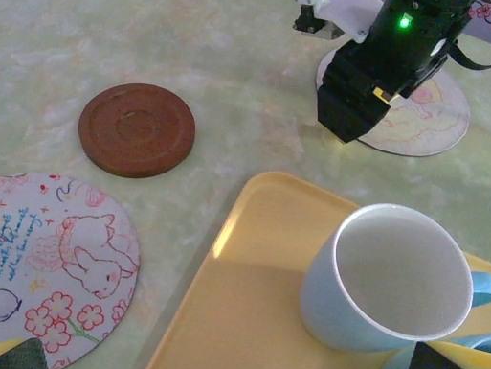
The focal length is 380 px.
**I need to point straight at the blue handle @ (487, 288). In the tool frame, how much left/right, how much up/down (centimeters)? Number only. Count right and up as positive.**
[15.9, -7.6]

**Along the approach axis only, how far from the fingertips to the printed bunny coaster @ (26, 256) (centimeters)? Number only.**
17.4

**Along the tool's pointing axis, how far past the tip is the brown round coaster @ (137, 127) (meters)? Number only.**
0.288

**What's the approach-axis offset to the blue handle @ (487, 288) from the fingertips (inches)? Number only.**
4.4

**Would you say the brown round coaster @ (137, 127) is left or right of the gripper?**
left

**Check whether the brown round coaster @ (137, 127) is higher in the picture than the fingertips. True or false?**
True

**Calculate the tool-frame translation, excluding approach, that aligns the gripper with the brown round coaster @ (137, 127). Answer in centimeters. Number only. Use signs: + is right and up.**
[-8.7, -2.8]

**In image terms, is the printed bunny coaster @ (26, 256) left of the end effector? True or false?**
True

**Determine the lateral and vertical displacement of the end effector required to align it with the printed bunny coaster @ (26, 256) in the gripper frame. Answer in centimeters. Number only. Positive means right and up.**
[-16.0, -9.9]

